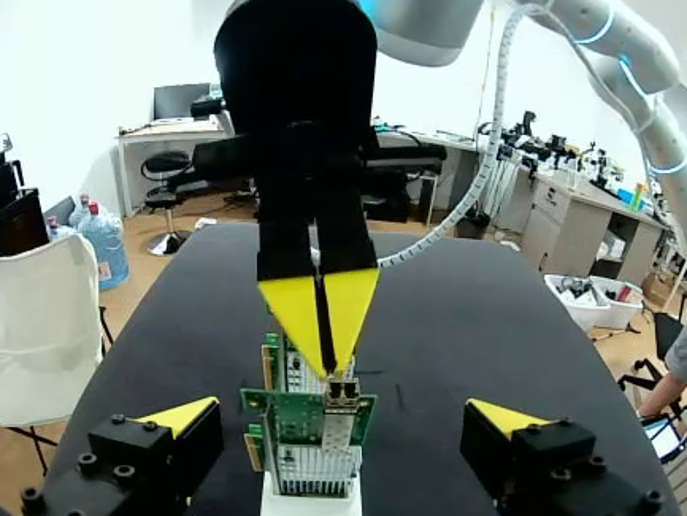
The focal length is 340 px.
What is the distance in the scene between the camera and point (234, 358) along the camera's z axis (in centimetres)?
34.9

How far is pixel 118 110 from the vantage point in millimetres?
2088

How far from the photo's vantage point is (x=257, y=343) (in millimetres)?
375

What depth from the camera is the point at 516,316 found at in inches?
18.36

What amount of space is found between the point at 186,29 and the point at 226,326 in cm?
317.7

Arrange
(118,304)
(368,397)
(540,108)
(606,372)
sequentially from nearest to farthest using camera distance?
(368,397) → (606,372) → (118,304) → (540,108)

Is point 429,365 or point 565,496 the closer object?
point 565,496

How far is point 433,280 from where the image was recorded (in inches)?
21.15

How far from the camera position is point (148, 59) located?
2267 millimetres

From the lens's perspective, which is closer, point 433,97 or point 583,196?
point 583,196

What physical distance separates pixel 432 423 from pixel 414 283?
0.856 ft

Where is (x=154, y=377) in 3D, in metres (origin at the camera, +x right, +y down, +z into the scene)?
(-0.206, 0.126, 0.305)

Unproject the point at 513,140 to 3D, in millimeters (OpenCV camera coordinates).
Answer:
(1147, -815, 1964)

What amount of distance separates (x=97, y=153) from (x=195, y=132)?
0.836 metres

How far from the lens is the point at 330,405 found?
13.8cm

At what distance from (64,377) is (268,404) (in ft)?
3.384

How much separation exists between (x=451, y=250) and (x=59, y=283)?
1.108 metres

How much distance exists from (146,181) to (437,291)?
9.891ft

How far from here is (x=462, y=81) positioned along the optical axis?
8.358 feet

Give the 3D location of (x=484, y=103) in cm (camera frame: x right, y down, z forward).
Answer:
(127.9, -142.4, 262.6)

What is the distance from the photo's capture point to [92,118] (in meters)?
1.801

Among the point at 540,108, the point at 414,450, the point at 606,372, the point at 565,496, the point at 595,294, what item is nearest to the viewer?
the point at 565,496
